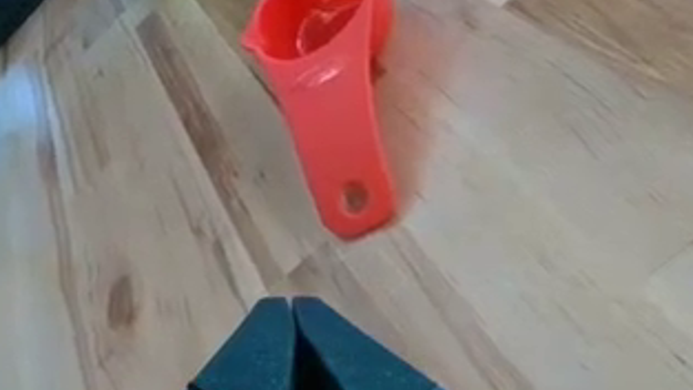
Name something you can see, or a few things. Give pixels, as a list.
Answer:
- red cup (324, 47)

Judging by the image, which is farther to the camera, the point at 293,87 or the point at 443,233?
the point at 293,87

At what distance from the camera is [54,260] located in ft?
1.210

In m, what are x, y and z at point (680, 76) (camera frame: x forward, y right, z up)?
(0.222, 0.093, 0.034)

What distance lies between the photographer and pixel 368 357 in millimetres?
84

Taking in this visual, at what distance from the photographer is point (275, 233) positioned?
0.927ft

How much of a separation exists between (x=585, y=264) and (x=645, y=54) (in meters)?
0.071

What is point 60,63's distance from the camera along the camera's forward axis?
527 millimetres

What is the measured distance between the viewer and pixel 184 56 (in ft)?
1.344

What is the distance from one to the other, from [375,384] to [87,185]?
0.353m

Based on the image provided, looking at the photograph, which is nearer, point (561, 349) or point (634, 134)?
point (561, 349)

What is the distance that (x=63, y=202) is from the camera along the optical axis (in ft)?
1.315

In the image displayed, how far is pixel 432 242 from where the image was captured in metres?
0.238

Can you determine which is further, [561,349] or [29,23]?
[29,23]

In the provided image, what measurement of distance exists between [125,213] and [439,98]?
0.173 meters

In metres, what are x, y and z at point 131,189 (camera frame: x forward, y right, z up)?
(0.363, -0.113, 0.003)

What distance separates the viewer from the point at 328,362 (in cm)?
8.2

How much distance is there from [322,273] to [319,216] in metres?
0.022
